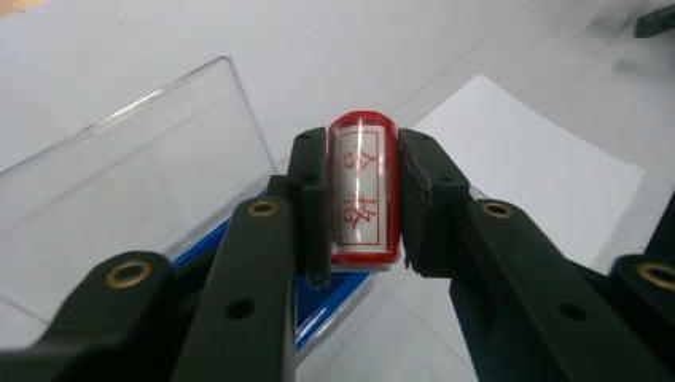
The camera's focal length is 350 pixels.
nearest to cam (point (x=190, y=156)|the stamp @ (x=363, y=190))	The stamp @ (x=363, y=190).
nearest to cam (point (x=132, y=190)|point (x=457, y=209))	Point (x=457, y=209).
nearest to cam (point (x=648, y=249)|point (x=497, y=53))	Point (x=648, y=249).
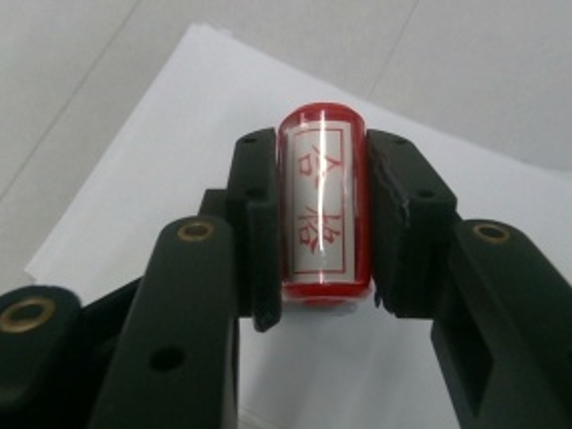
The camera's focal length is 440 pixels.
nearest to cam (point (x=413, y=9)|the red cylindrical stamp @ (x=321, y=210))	The red cylindrical stamp @ (x=321, y=210).
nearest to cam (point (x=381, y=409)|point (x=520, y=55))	Point (x=381, y=409).
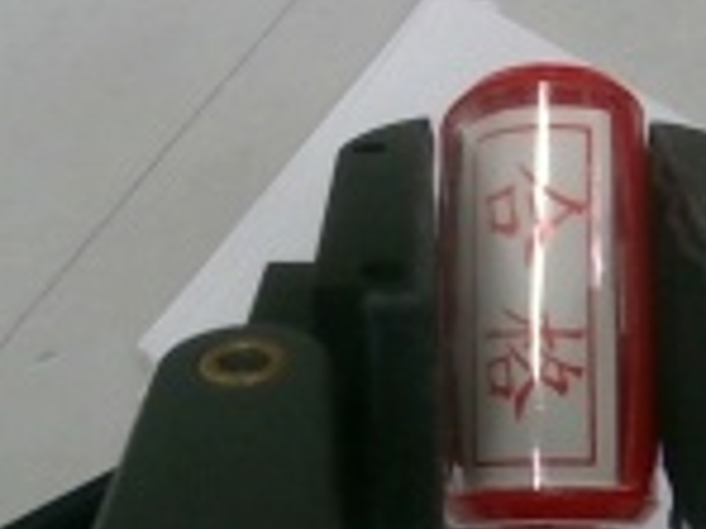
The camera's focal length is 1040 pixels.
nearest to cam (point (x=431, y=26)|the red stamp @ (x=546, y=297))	The red stamp @ (x=546, y=297).
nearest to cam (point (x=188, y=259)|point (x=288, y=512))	Point (x=288, y=512).
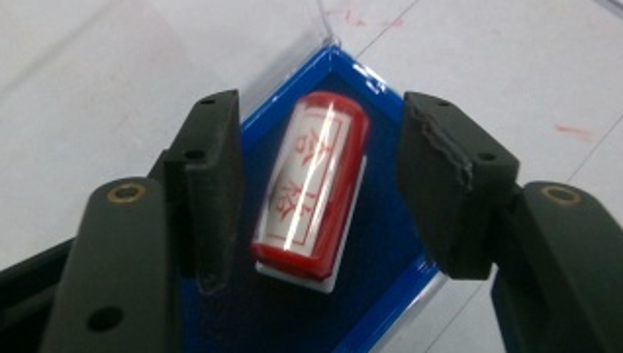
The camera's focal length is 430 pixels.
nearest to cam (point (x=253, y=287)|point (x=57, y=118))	Point (x=253, y=287).
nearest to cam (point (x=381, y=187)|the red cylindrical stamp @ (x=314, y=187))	The red cylindrical stamp @ (x=314, y=187).
